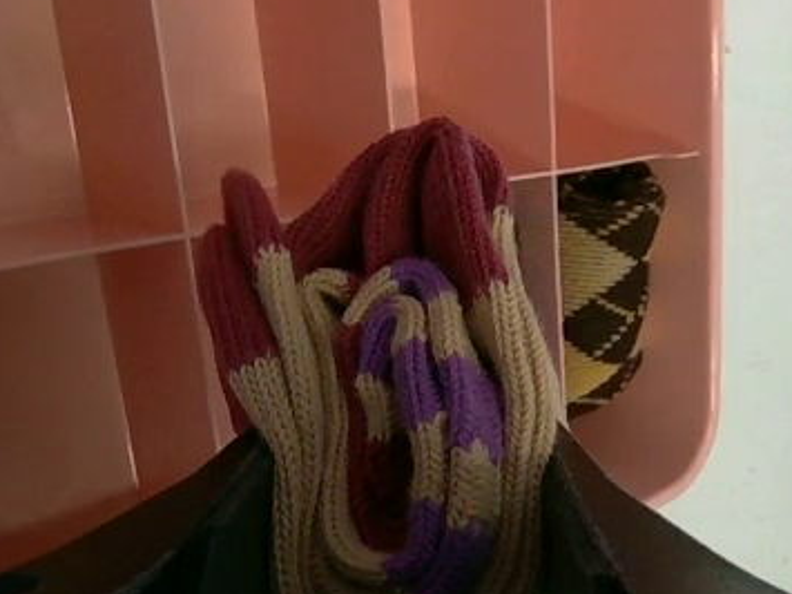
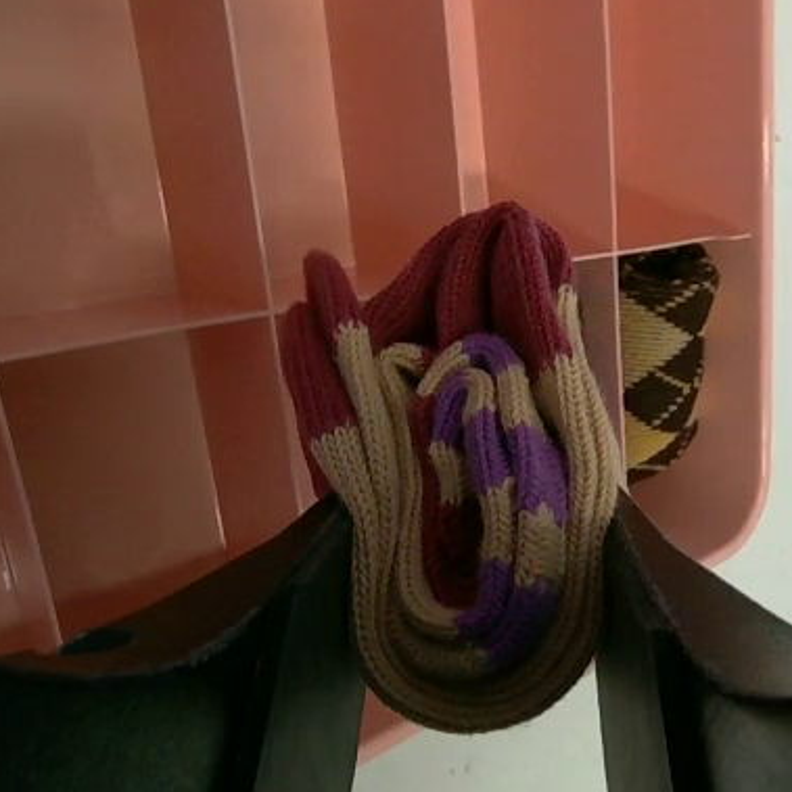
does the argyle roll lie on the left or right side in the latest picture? right
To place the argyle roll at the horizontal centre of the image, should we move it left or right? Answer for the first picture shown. left
